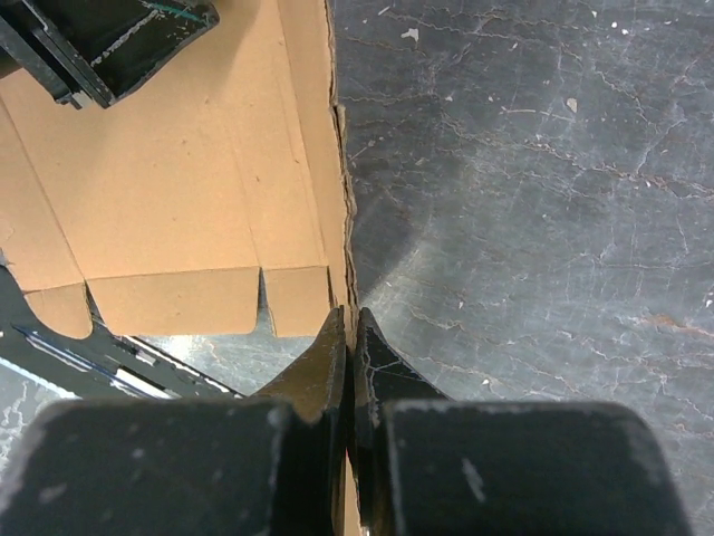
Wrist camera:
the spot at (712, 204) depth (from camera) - 29 cm.
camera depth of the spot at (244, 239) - 34 cm.
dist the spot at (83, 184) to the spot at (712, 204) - 44 cm.
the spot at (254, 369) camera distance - 42 cm.
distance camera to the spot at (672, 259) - 31 cm.
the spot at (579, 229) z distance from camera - 31 cm.
